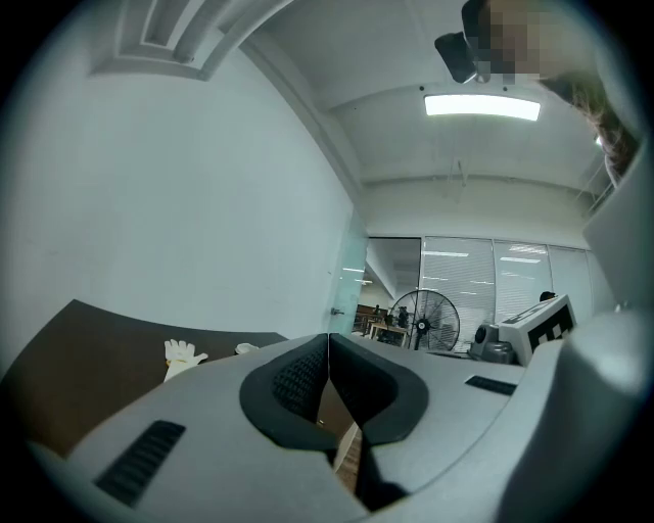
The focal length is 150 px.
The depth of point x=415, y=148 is 84.2 inches.
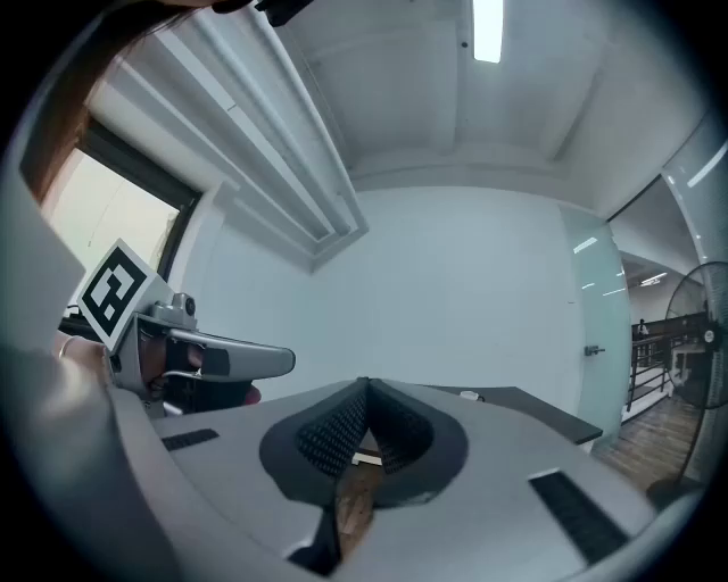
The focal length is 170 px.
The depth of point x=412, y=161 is 75.4 inches.
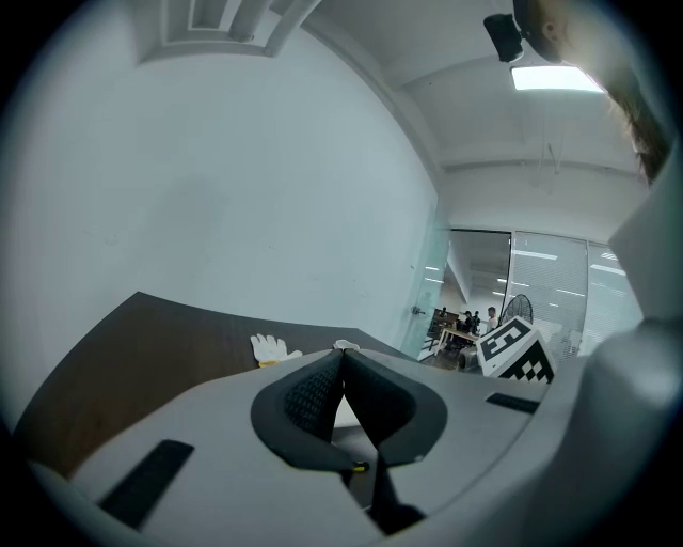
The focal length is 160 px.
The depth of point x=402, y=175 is 51.7 inches.
